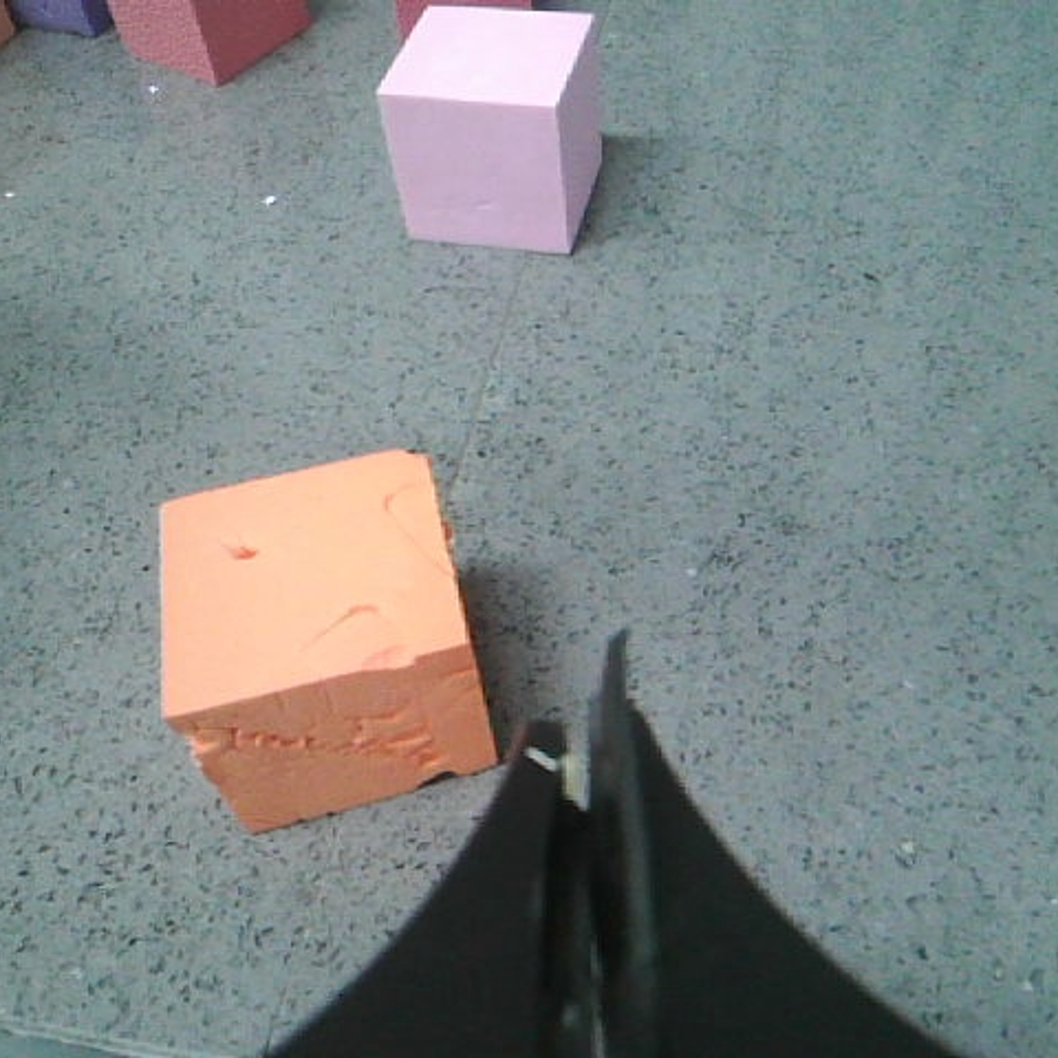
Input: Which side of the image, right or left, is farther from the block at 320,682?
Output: Right
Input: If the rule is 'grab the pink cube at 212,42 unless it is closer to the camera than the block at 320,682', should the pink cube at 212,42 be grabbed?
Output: Yes
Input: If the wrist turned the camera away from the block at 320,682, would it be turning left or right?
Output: Right
